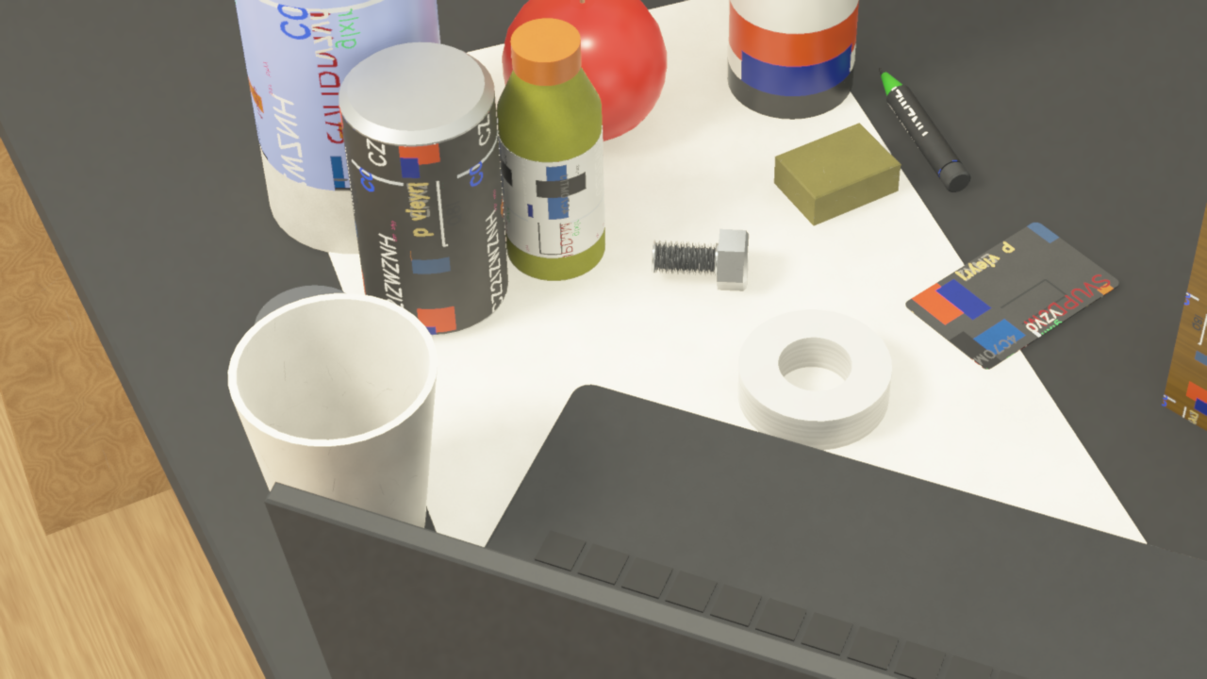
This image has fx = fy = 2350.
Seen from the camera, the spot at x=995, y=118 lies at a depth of 45.4 in.
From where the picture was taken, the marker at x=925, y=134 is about 44.4 in away.
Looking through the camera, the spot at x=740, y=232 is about 41.8 in away.
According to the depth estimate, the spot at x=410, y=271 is 40.2 in from the camera.
